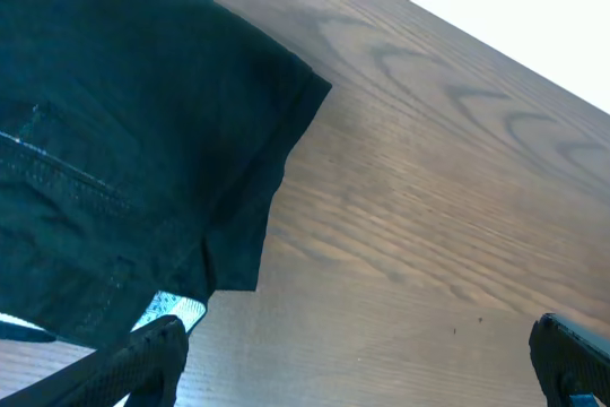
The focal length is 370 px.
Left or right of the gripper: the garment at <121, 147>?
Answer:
Left
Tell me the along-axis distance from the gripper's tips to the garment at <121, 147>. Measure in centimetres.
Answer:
16.7 centimetres
